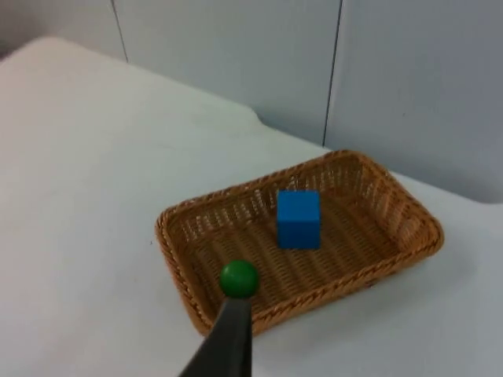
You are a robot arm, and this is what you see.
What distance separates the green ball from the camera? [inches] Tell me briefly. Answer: It's roughly 20.7 inches from the lens.
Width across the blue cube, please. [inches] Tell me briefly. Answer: About 2.0 inches, judging by the image.
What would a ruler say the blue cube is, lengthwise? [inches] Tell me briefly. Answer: Maybe 2.8 inches.
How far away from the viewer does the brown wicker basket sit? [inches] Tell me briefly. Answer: Roughly 24.2 inches from the viewpoint.
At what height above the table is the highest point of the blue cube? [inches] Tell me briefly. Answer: It reaches 2.7 inches.
